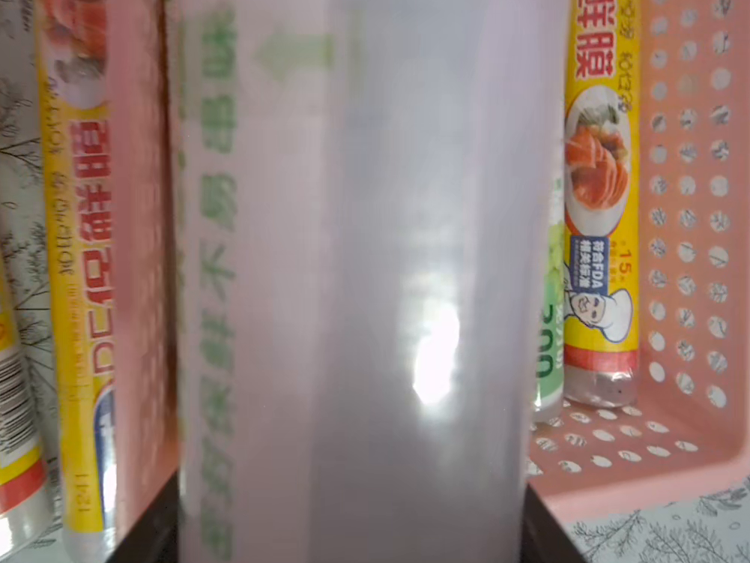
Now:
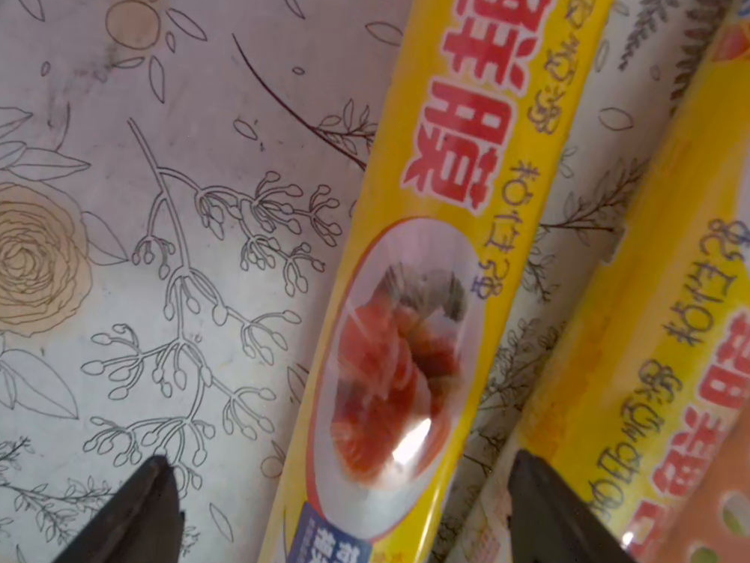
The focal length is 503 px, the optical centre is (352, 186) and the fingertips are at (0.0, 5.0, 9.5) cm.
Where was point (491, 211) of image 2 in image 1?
out of view
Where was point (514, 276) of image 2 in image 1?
out of view
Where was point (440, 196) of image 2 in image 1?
out of view
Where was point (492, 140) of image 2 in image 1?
out of view
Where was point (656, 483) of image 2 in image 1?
[83, 237]
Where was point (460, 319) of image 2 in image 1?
out of view
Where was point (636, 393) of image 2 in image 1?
[54, 195]
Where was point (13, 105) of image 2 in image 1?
out of view
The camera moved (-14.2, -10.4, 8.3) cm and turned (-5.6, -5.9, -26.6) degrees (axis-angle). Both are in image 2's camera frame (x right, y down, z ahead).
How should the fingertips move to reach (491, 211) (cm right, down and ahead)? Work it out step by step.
In image 1: out of view, so can't triangulate
Depth by eye ≈ 9.7 cm
Right of the camera = (x − centre x) × depth / focal length = (491 − 352) × 9.7 / 503 = 2.7 cm
Down from the camera = (y − centre y) × depth / focal length = (211 − 186) × 9.7 / 503 = 0.5 cm
Offset = (right, down, depth) − fingertips = (2.7, 0.5, 9.7) − (0.0, 5.0, 9.5) = (2.7, -4.5, 0.2) cm
Would closing now pinch that exact spot? no
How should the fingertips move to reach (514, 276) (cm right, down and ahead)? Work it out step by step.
In image 1: out of view, so can't triangulate
Depth by eye ≈ 10.4 cm
Right of the camera ≈ 3.3 cm
Down from the camera ≈ 1.7 cm
Offset = (right, down, depth) − fingertips = (3.3, 1.7, 10.4) − (0.0, 5.0, 9.5) = (3.3, -3.3, 0.9) cm
Would closing now pinch that exact spot? no
